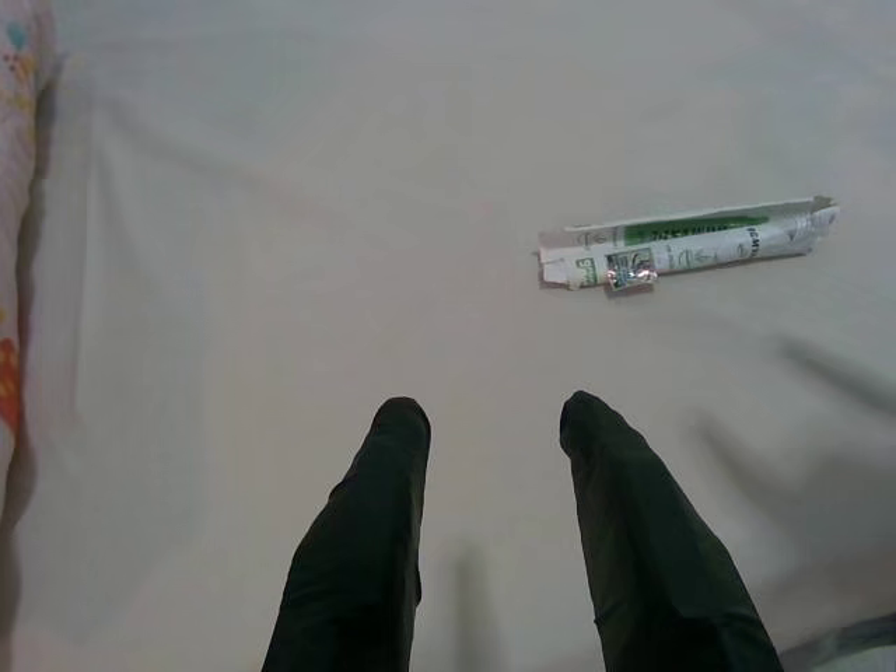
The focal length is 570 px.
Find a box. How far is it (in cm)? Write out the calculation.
Position in the image: (685, 241)
Opposite edges: (541, 264), (827, 229)
Size in the image = √((827 - 541)² + (264 - 229)²) = 288 px
Real size ≈ 13.6 cm
Depth = focal length · real size / size in the image = 570 · 13.6 / 288 = 26.9 cm
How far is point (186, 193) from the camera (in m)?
0.40
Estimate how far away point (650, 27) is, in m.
0.40
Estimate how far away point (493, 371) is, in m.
0.26
